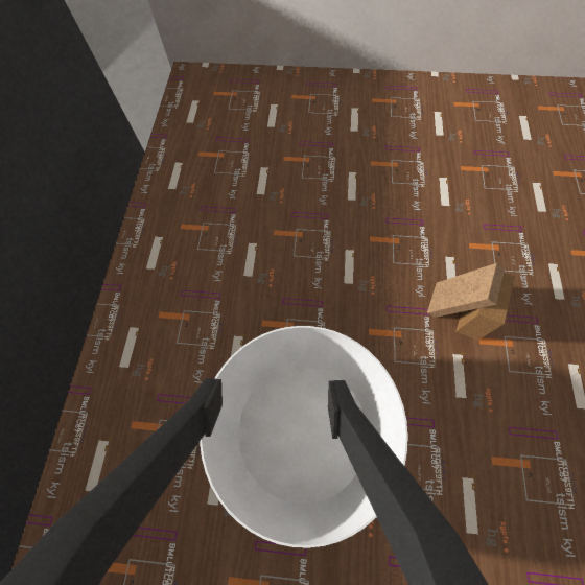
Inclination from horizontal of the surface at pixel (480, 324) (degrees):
90°
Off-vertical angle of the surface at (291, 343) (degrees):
6°
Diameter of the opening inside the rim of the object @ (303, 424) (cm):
20.1 centimetres
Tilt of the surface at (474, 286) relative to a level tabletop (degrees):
66°
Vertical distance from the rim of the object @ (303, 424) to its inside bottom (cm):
12.2 centimetres
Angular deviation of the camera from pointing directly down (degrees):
23°
